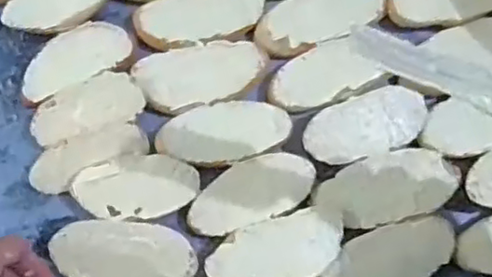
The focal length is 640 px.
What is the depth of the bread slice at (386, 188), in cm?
42.2
